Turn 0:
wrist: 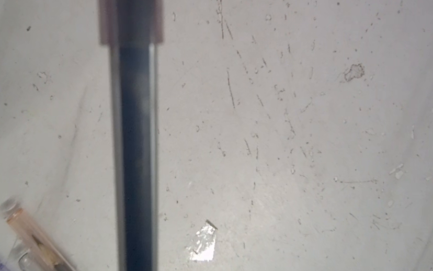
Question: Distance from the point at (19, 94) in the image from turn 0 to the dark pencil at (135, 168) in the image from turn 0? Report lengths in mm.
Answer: 141

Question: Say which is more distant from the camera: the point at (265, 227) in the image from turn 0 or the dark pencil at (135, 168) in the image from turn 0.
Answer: point at (265, 227) in the image from turn 0

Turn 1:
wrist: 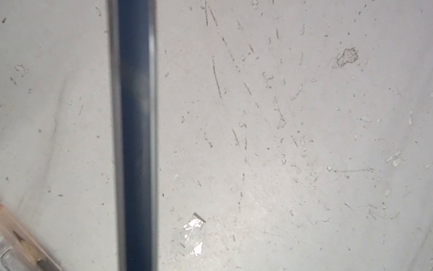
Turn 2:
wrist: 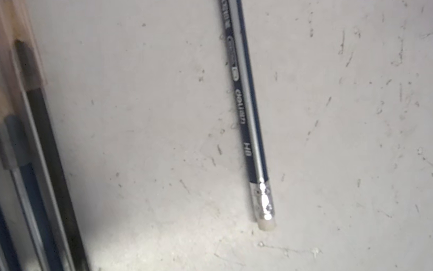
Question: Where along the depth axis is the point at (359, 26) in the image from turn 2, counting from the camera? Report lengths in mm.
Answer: 159

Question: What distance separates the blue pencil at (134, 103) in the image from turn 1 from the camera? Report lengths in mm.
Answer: 52

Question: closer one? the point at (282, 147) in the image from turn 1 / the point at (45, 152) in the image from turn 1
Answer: point at (45, 152) in the image from turn 1

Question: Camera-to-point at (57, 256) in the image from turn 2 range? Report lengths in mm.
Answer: 116

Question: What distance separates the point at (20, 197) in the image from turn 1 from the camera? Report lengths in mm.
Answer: 166

